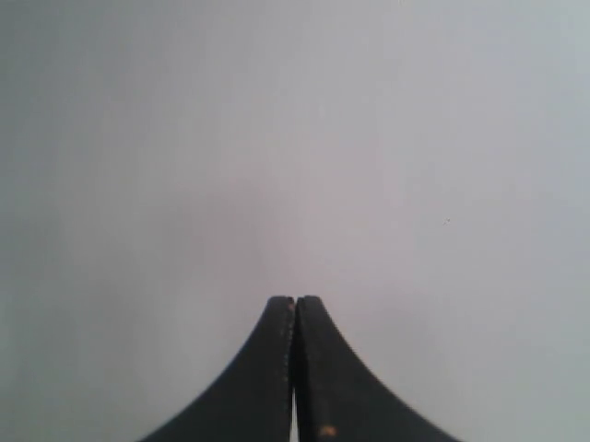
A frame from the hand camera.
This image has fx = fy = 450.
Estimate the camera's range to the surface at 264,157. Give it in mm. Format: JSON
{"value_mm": 785}
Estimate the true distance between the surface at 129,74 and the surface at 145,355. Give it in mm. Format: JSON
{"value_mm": 532}
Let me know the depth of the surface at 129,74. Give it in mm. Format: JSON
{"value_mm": 865}
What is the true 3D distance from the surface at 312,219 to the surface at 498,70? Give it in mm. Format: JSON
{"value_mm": 353}
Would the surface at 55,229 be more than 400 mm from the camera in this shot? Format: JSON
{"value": true}
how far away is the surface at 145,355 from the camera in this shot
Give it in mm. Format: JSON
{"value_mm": 859}
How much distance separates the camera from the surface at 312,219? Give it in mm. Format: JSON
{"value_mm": 753}
